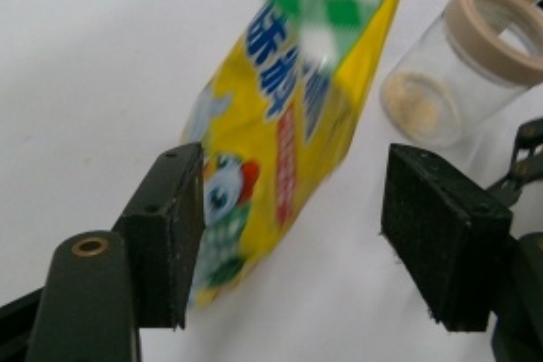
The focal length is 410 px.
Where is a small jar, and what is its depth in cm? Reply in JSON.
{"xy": [489, 51], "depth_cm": 24.5}
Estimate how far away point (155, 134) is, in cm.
25.1
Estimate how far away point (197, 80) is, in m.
0.282
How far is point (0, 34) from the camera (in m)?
0.252
